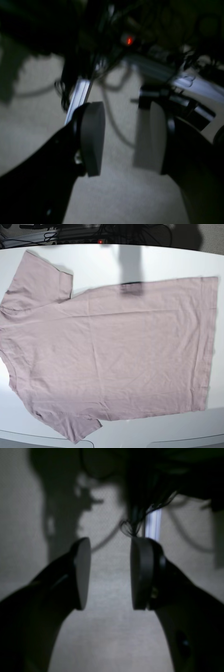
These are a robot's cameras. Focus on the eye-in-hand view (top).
[request] Find the depth of the point at <2, 106>. In m, please. Number only.
[reply] 0.266
[request] What's the spatial distance between the point at <124, 174> and the point at <50, 108>? In m, please. Number only.
[reply] 0.154
[request] Where along the depth axis is the point at <7, 136>, counting from the camera? In m, please. Number only.
[reply] 0.280
[request] What depth would a depth sensor at the camera report for the point at <124, 174>? In m, please. Number only.
[reply] 0.277
[request] Judge whether the point at <50, 108> lies more than 0.12 meters away from the camera. True or false?
[reply] True.
[request] depth from camera for the point at <25, 89>
In m, please. Number only.
[reply] 0.255
[request] Find the real distance, not the image one, between the point at <7, 136> and the point at <2, 106>. In m, please. Number only.
[reply] 0.049
